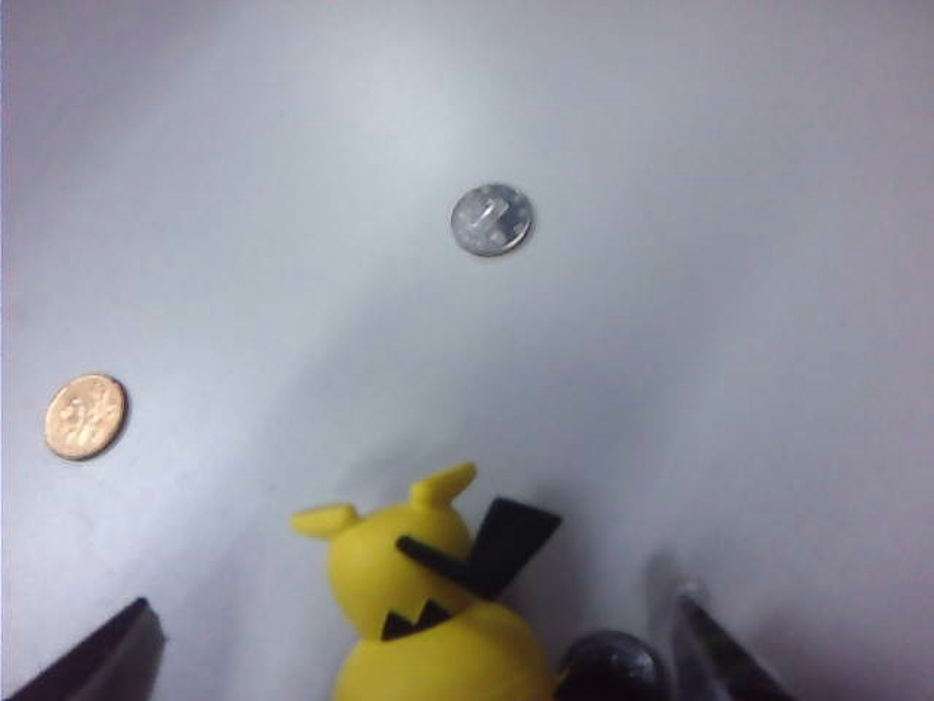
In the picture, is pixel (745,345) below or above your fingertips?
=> In the picture, pixel (745,345) is above the fingertips.
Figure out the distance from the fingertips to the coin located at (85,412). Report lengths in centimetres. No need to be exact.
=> Looks like 10 cm.
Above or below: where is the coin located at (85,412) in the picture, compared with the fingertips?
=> The coin located at (85,412) appears above the fingertips in the picture.
